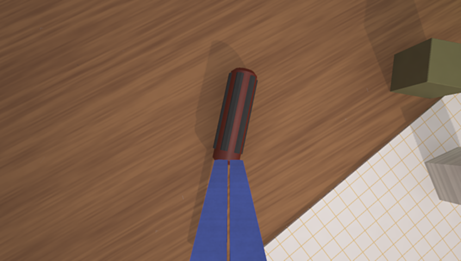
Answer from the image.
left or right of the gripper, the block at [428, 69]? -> right
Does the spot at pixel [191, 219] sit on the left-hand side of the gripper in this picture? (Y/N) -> Y.
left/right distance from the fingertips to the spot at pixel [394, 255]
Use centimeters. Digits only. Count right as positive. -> 14
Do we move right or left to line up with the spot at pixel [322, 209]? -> right
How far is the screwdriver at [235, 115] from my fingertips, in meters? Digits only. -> 0.10
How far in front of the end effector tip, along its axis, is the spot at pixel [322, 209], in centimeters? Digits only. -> 7
